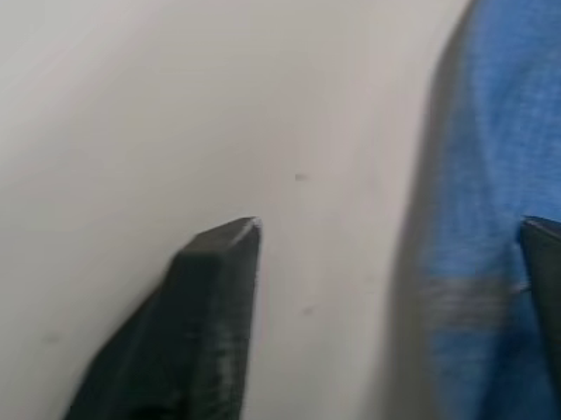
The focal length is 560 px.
> Which is farther away in this picture, the surface at [59, 346] or the surface at [118, 337]?
a: the surface at [59, 346]
b: the surface at [118, 337]
a
> Estimate the distance from the camera to the surface at [477, 40].
a: 12.7 cm
b: 8.6 cm
a
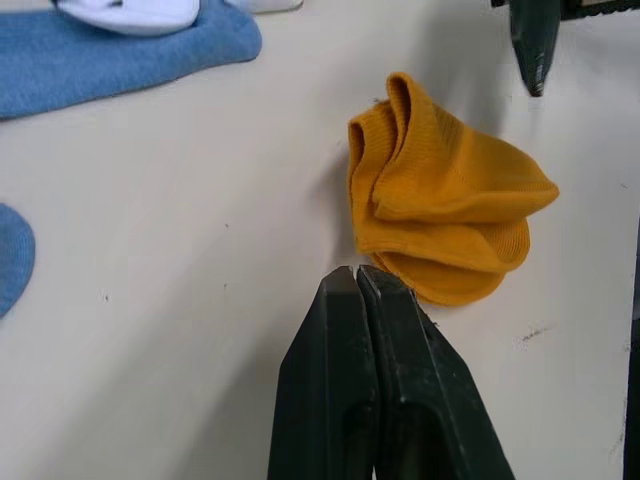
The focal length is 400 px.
> Which is farther away in this picture, the surface at [112, 29] or the surface at [156, 451]?
a: the surface at [156, 451]
b: the surface at [112, 29]
b
> Estimate the distance from the camera to the surface at [180, 37].
a: 6.3 cm
b: 11.7 cm
c: 21.8 cm
d: 3.4 cm
c
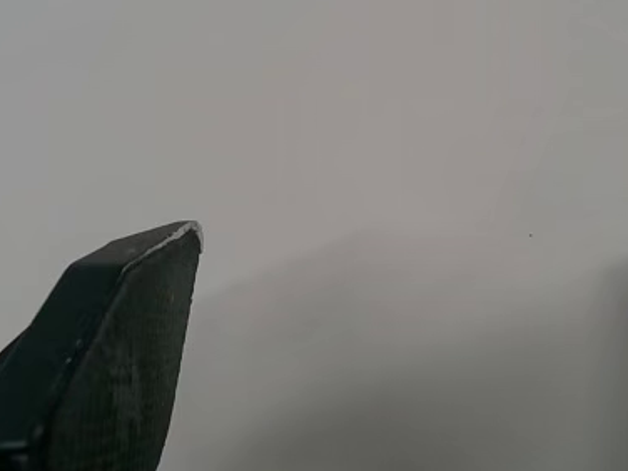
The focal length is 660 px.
> Which is farther away in this picture, the surface at [119, 374] or the surface at [326, 278]?
a: the surface at [119, 374]
b: the surface at [326, 278]
b
> Estimate the distance from the camera to the surface at [543, 418].
a: 10.1 cm
b: 17.0 cm
a
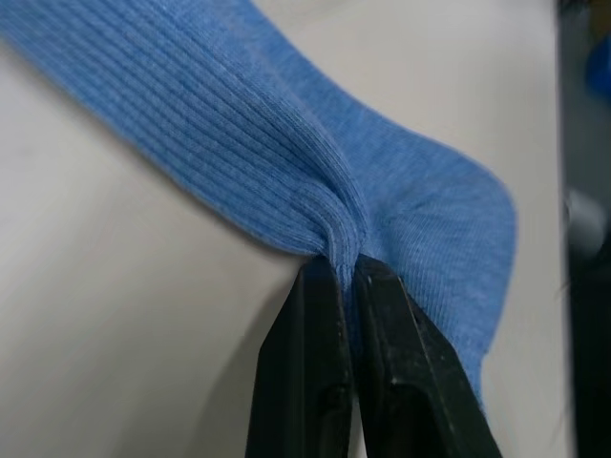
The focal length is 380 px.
> Which is farther away in this picture, the surface at [245, 335] or the surface at [306, 22]?
a: the surface at [306, 22]
b: the surface at [245, 335]
a
> Estimate the distance from the camera to the surface at [143, 165].
a: 9.6 cm
b: 19.5 cm
a
